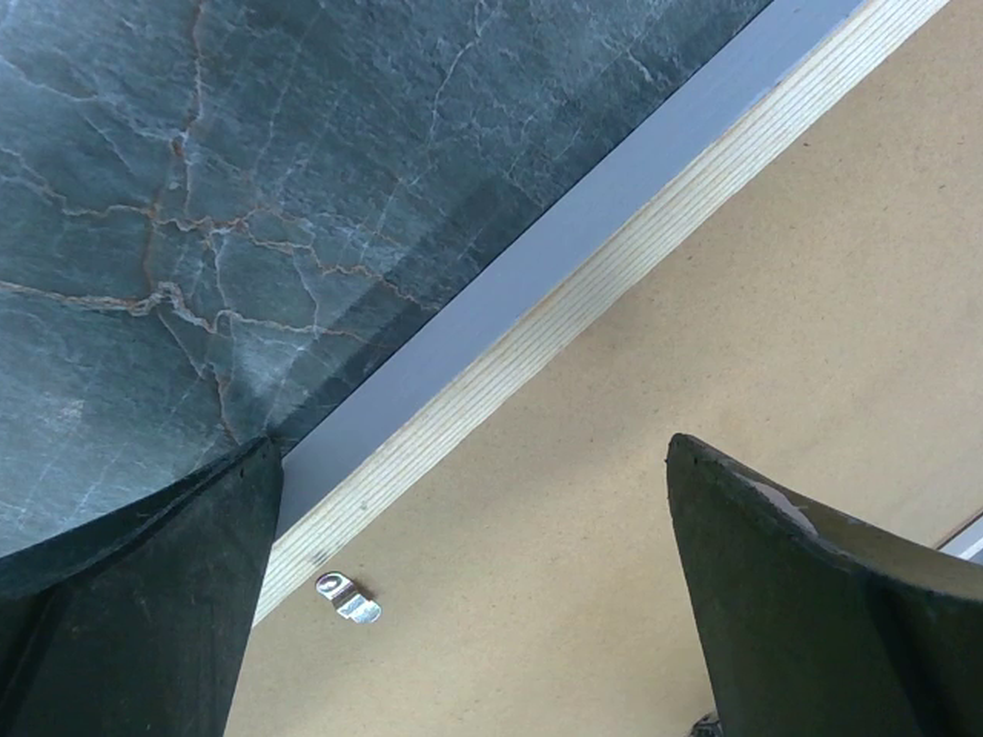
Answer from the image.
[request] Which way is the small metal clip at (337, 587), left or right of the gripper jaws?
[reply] left
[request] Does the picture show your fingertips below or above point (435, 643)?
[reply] above
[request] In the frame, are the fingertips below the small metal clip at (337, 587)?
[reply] no
